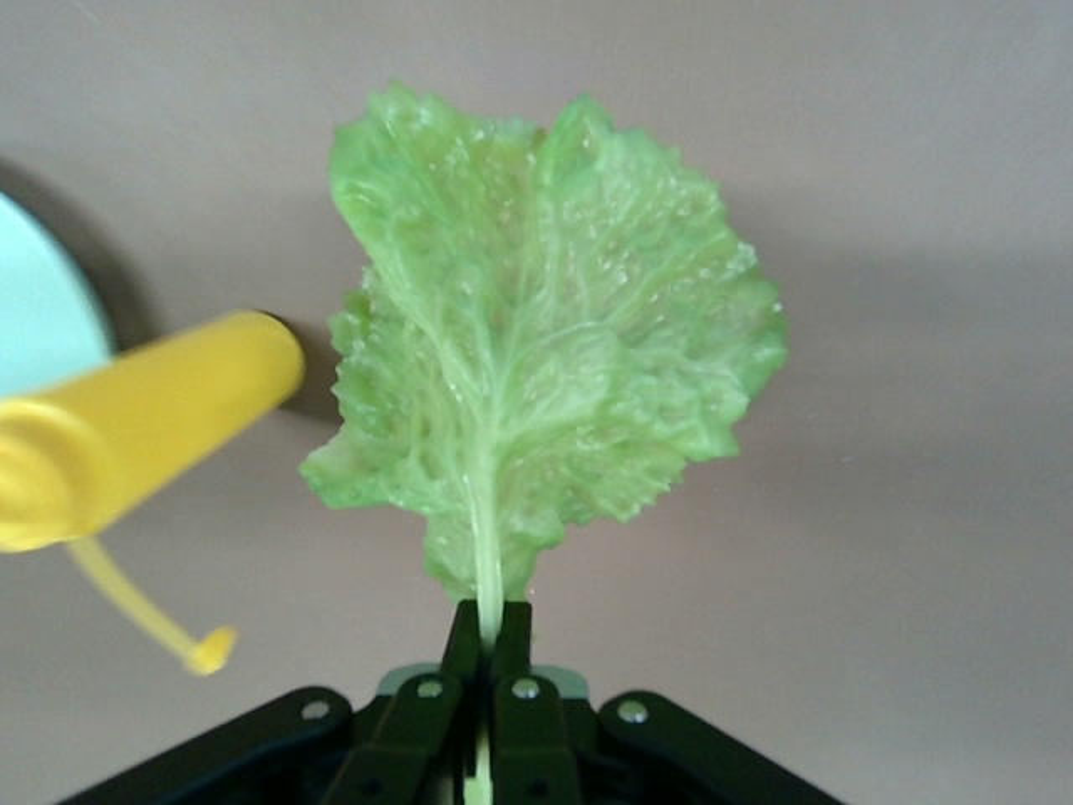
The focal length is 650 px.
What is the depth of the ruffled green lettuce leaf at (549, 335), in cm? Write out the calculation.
Real size ≈ 12.8 cm
Endpoints: (527, 581), (571, 102)
Size in the image = √((571 - 527)² + (581 - 102)²) = 481 px
Distance from the camera = focal length · real size / size in the image = 650 · 12.8 / 481 = 17.3 cm
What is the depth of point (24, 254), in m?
0.301
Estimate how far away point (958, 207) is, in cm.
27.0
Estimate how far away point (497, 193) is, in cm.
16.4
